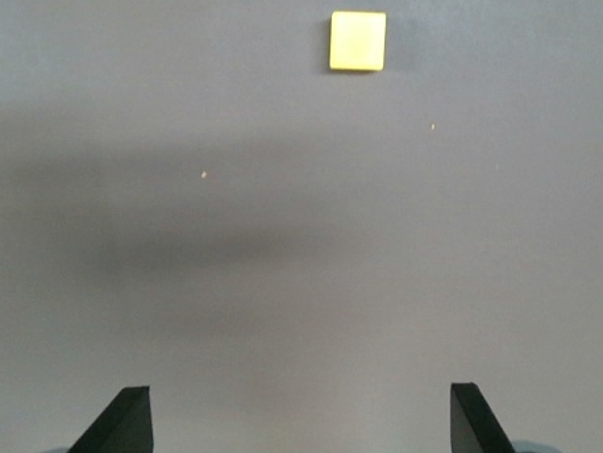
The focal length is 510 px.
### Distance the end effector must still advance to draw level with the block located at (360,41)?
33.9 cm.

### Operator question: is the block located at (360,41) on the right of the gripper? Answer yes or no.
Yes.

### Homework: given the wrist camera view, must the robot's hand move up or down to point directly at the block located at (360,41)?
Up.

